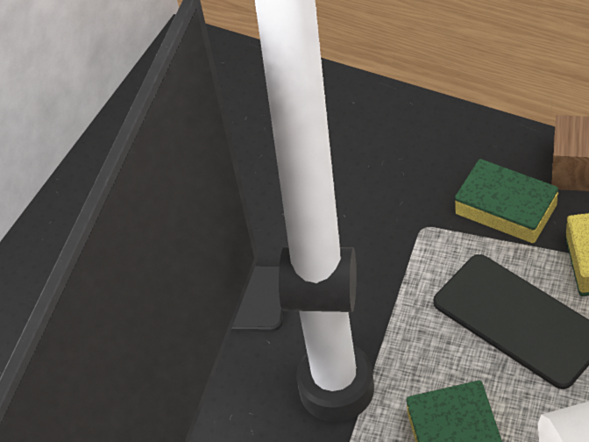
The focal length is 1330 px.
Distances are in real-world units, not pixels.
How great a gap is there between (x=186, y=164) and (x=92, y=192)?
144mm

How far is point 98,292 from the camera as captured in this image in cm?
83.8

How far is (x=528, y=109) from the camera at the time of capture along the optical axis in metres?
2.592

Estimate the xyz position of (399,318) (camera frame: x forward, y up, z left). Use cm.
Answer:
(126.7, -9.3, -10.0)

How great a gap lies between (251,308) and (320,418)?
5.51 inches

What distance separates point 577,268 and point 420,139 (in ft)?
0.785

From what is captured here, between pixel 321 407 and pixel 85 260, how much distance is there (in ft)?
1.410

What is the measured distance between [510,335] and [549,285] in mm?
73

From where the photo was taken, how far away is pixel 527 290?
1.260 m

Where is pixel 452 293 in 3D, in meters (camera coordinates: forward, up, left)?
(1.268, -0.069, -0.151)

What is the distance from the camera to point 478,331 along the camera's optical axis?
4.066 ft

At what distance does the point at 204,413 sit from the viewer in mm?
1230

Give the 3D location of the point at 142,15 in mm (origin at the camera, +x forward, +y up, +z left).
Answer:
(1496, 232, 171)

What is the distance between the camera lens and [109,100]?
148.6 cm

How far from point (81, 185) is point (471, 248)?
0.421 m

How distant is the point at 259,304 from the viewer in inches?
50.67

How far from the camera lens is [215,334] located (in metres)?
1.085

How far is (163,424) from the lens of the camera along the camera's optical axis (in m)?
0.999
